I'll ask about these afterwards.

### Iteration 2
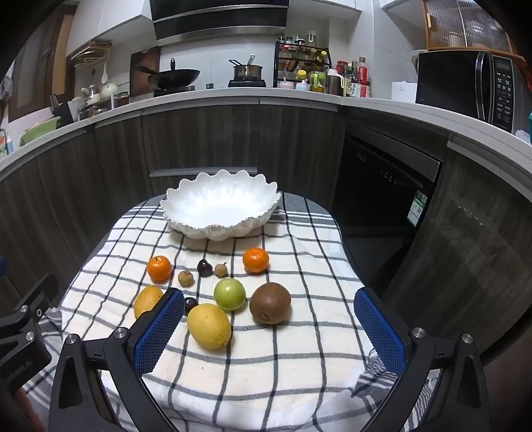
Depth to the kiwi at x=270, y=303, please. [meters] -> Around 0.258 m.
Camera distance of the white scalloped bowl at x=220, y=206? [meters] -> Around 0.552 m.
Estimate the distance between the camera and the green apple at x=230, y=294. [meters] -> Around 0.276 m.

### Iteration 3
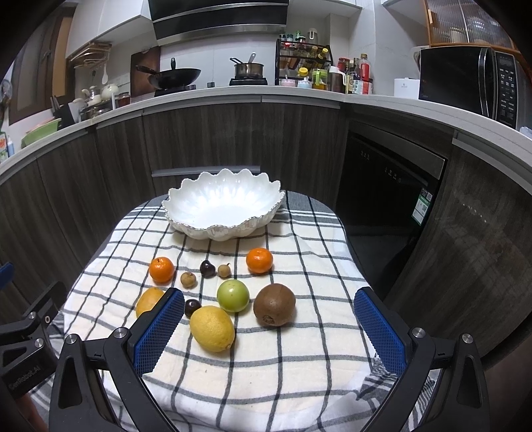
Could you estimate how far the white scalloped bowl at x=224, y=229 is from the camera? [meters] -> Around 0.362 m.
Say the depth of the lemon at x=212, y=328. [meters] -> Around 0.215 m.
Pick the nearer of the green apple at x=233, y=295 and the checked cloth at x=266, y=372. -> The checked cloth.

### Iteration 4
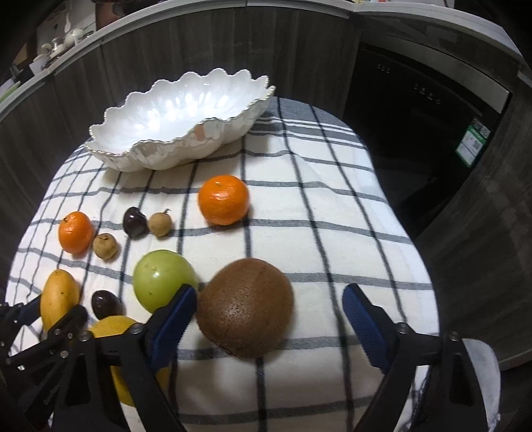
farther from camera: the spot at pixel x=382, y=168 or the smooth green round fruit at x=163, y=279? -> The spot at pixel x=382, y=168.
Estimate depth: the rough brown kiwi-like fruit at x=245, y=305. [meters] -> Around 0.100 m.
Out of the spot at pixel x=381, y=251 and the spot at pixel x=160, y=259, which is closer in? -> The spot at pixel x=160, y=259.
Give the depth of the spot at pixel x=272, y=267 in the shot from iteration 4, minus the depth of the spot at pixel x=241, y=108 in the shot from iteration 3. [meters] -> -0.672 m.
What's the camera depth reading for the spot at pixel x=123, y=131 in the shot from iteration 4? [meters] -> Around 0.258 m.
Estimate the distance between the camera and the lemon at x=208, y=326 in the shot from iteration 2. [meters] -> Around 0.219 m.
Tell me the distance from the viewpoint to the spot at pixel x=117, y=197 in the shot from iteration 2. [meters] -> Around 1.010 m.
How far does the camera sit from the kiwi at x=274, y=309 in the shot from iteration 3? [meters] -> Around 0.249 m.
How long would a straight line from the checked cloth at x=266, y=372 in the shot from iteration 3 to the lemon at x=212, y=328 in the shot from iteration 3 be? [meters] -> Around 0.090 m.
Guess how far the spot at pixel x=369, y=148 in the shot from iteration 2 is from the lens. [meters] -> Around 0.639 m.
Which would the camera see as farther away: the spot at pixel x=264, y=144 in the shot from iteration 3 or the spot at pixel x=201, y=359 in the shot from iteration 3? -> The spot at pixel x=264, y=144 in the shot from iteration 3.
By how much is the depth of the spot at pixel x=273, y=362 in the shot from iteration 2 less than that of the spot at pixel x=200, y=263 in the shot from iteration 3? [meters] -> 0.147 m.
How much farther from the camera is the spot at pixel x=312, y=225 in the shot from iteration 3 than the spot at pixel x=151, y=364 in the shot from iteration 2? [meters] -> 0.420 m.
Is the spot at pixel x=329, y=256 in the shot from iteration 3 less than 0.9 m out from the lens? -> Yes.
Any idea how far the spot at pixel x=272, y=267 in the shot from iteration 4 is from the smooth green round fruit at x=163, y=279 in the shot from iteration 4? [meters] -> Around 0.069 m.
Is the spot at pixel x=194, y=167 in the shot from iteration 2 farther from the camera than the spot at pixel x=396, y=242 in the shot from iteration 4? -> Yes.
